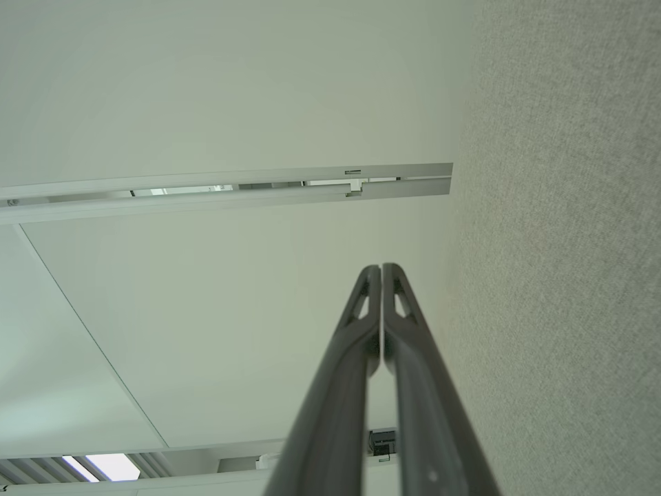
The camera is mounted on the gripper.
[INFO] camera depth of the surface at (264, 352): 105.9 cm
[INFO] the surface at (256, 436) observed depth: 130.0 cm
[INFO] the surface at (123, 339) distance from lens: 102.2 cm
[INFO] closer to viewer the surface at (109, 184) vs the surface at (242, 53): the surface at (242, 53)
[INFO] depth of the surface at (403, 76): 63.4 cm
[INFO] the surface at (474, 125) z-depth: 30.9 cm
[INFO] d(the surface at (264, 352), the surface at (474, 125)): 93.0 cm
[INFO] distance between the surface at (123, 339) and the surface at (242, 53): 84.4 cm
